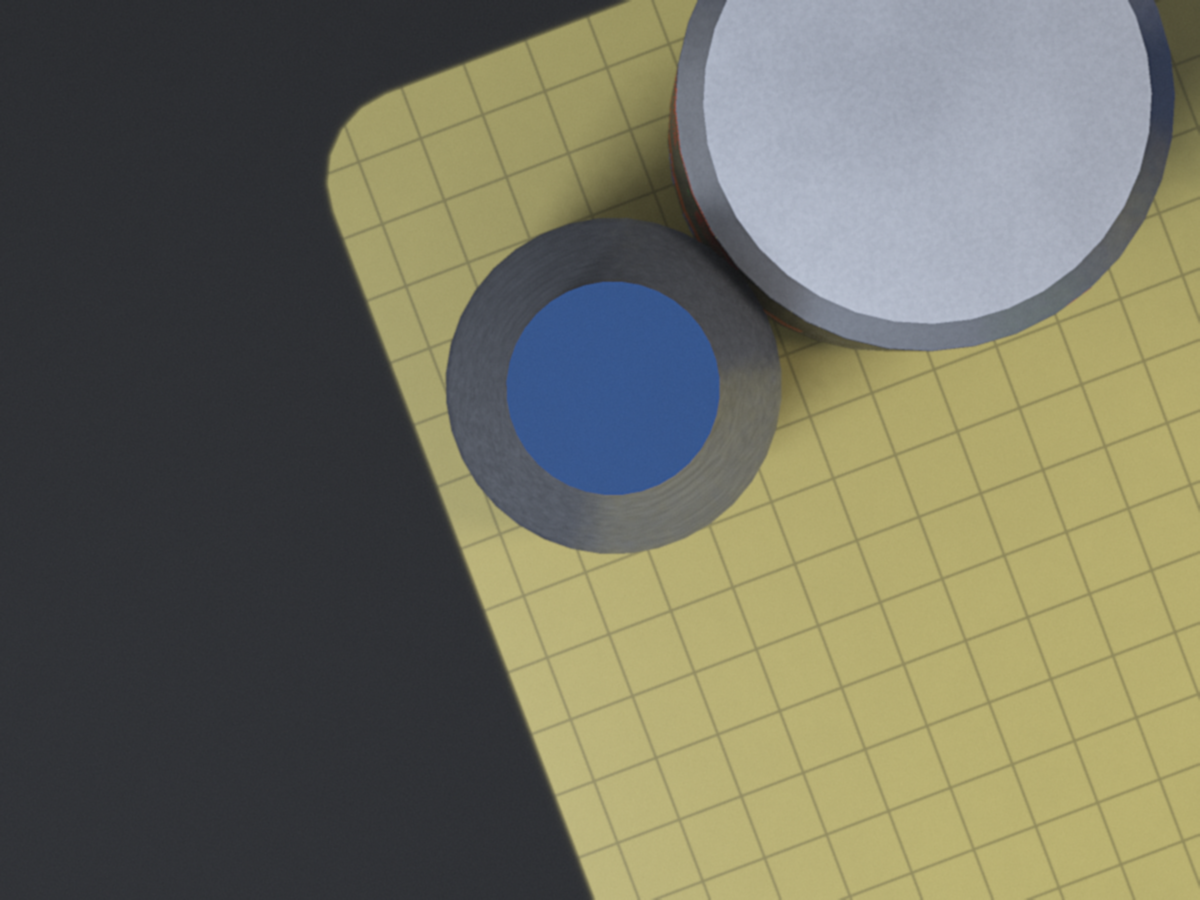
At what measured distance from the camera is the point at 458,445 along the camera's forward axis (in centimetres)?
65.4

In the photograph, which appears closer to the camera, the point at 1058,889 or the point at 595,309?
the point at 595,309

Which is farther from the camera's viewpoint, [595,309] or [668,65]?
[668,65]

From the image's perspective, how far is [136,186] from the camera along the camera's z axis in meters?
1.572

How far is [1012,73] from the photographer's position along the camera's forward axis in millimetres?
641

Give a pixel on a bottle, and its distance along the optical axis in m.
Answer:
(613,385), 0.611 m

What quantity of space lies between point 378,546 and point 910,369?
32.87 inches

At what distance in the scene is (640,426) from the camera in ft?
2.006

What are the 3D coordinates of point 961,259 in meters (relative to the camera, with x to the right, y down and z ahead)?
(0.053, -0.028, 0.642)

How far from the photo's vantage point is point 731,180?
0.642 meters

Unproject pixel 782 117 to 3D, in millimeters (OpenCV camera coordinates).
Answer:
(27, -49, 641)

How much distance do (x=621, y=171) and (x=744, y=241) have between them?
0.365 feet

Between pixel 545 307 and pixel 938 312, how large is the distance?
2.57 inches

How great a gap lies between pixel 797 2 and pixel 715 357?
0.179ft

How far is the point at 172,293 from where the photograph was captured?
157.3 centimetres

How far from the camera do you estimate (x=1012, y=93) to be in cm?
64.1

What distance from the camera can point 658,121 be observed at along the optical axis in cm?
75.1

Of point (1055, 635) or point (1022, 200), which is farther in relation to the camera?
point (1055, 635)
